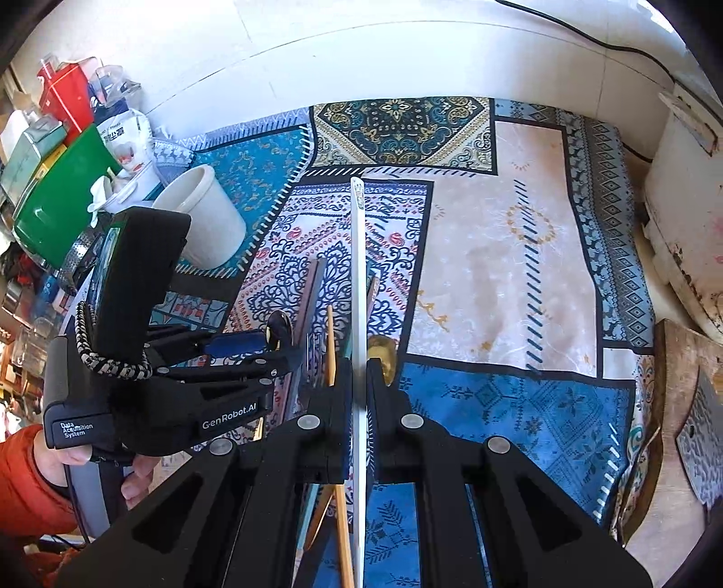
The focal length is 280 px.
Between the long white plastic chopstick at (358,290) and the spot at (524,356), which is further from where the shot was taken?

spot at (524,356)

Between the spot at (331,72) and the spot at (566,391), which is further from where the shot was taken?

spot at (331,72)

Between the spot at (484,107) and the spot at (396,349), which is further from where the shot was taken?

spot at (484,107)

